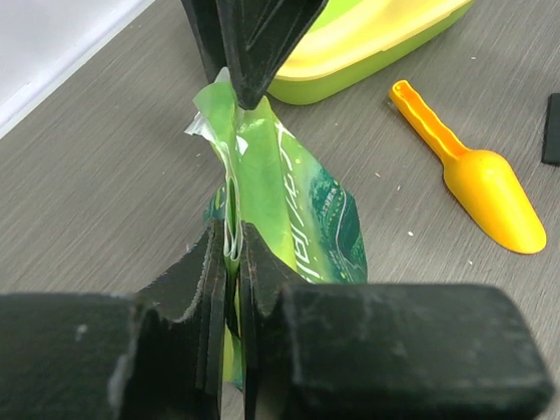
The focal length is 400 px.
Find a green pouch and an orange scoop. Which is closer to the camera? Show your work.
Green pouch: pixel (277, 189), depth ≈ 21.6 cm
Orange scoop: pixel (481, 178), depth ≈ 39.5 cm
Depths: 21.6 < 39.5
Closer: green pouch
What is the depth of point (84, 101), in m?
0.560
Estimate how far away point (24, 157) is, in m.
0.525
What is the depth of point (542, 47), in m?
0.505
